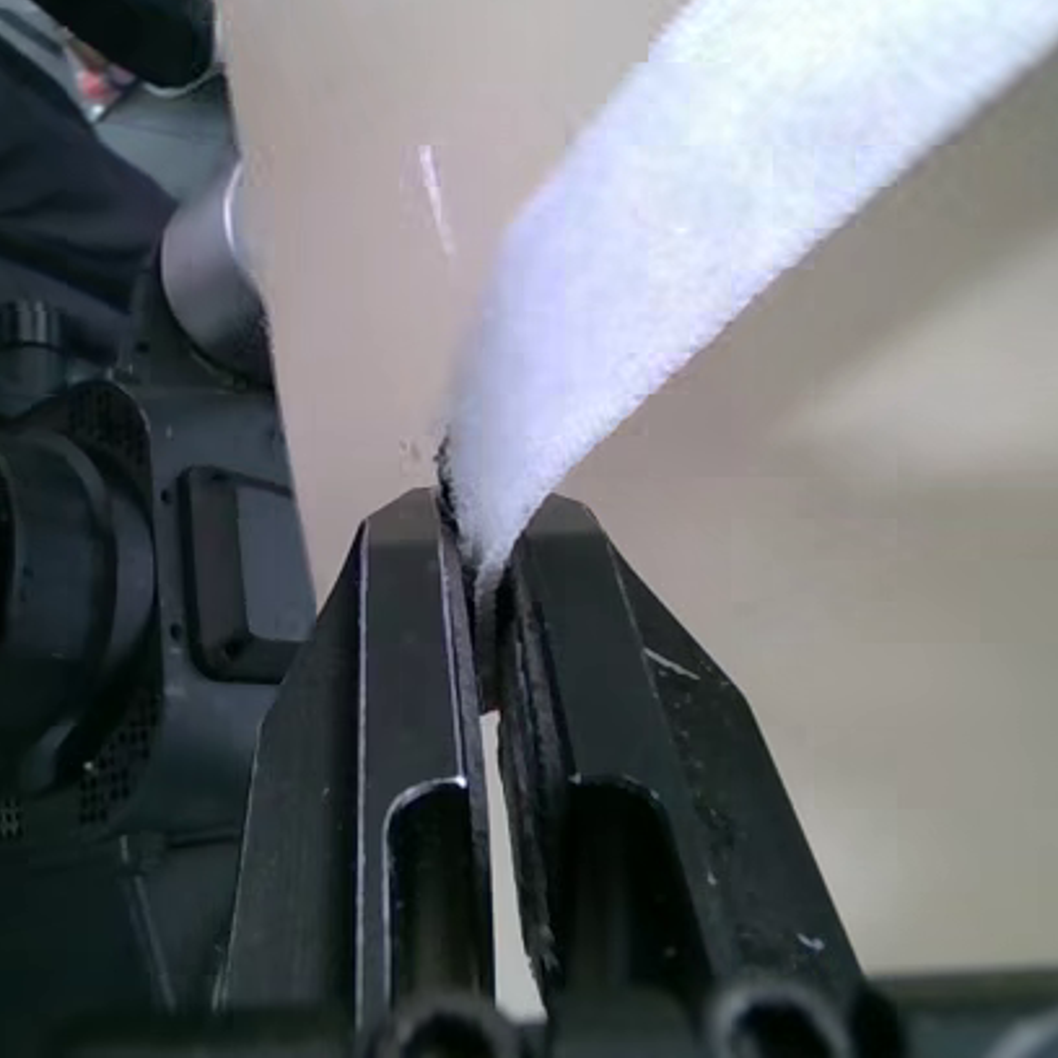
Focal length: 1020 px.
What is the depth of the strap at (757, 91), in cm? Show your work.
Actual size: about 1.9 cm
Opposite edges: (684, 9), (861, 206)
Size in pixels = sqrt((861 - 684)^2 + (206 - 9)^2) = 265 px
Distance from the camera = focal length * actual size / size in pixels = 1020 * 1.9 / 265 = 7.3 cm
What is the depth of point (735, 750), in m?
0.07
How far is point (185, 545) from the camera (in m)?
0.20
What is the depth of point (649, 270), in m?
0.07
